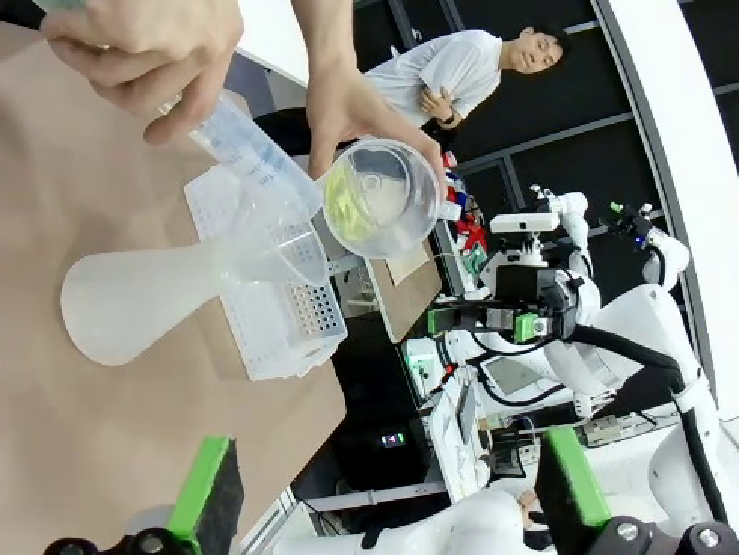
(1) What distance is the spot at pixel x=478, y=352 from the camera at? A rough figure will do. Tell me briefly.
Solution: 1.8m.
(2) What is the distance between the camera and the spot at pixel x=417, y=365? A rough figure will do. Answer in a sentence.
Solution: It's about 1.9m away.
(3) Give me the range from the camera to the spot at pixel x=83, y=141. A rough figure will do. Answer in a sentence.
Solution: The spot at pixel x=83, y=141 sits about 0.5m away.
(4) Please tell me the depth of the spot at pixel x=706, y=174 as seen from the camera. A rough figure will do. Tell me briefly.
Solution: Approximately 4.0m.
